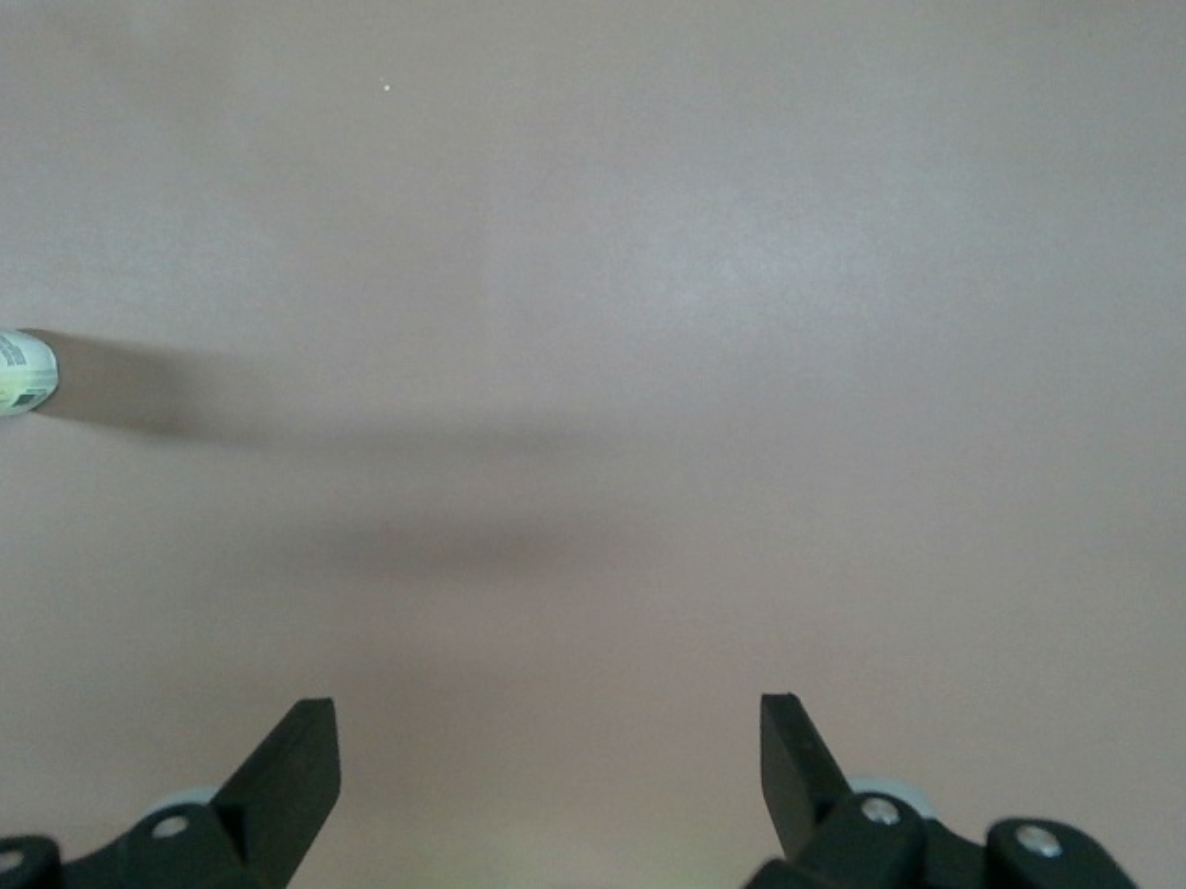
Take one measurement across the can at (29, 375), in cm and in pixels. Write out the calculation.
Actual size ≈ 6.4 cm
Edges: (29, 334), (29, 410)
Apparent size = 410 - 334 = 76 px
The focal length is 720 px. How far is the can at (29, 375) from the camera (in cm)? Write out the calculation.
Distance = focal length × actual size / apparent size = 720 × 6.4 / 76 = 60.6 cm
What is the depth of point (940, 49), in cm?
55.9
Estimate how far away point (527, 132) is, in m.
0.58
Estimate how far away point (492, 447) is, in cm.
62.4
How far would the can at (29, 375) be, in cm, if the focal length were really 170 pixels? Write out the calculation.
Distance = focal length × actual size / apparent size = 170 × 6.4 / 76 = 14.3 cm
